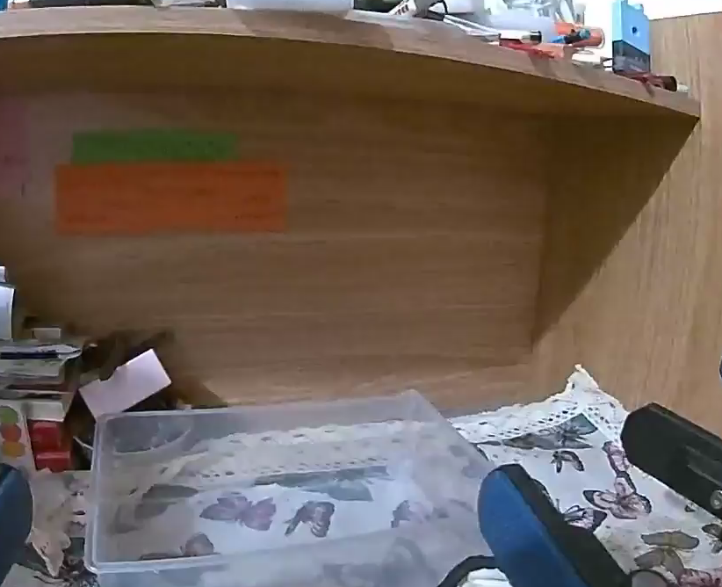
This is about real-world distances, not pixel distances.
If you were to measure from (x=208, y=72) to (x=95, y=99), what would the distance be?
0.127 metres

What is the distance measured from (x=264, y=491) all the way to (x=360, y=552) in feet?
0.528

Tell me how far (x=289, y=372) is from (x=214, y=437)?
152 millimetres

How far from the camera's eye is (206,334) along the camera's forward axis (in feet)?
1.629

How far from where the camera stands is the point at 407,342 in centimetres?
58.7

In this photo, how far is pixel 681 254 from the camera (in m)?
0.435

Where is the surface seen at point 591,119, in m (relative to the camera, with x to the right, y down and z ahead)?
(0.256, -0.185, 0.527)

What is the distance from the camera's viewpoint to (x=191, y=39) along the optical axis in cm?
25.3

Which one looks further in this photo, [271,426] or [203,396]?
[203,396]

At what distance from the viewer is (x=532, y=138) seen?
23.06 inches

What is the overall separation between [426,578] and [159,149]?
15.72 inches

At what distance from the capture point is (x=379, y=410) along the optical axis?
43.8 cm

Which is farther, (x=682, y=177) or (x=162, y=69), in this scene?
(x=682, y=177)

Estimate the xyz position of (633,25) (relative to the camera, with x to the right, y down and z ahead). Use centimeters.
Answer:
(27.0, -24.8, 42.0)

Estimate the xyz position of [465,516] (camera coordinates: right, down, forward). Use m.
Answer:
(0.065, 0.127, 0.293)

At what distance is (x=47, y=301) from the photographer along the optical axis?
428 mm

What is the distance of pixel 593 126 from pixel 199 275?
436 millimetres

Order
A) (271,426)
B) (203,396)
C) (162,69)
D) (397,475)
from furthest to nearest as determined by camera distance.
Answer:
(203,396)
(397,475)
(271,426)
(162,69)

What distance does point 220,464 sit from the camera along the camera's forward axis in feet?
1.403

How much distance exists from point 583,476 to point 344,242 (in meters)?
0.319

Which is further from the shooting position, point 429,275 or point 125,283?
point 429,275

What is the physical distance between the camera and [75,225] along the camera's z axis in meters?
0.424

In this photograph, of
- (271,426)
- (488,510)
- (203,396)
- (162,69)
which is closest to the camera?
(488,510)
